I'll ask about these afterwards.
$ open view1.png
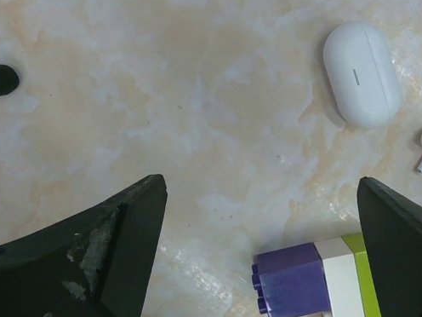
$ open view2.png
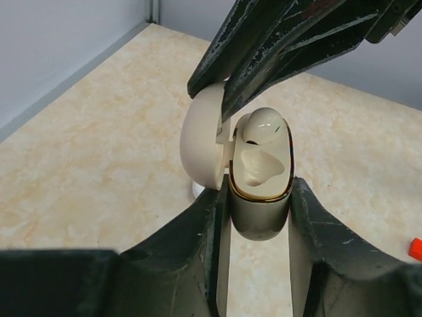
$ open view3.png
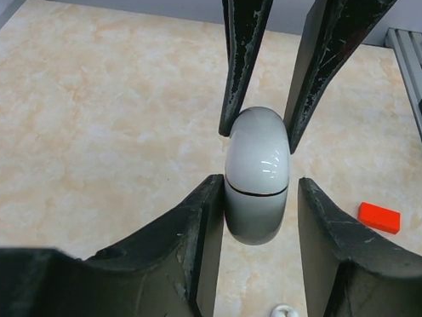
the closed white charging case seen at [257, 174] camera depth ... 12 centimeters
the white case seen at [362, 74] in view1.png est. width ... 4 centimeters
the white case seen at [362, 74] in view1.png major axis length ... 7 centimeters
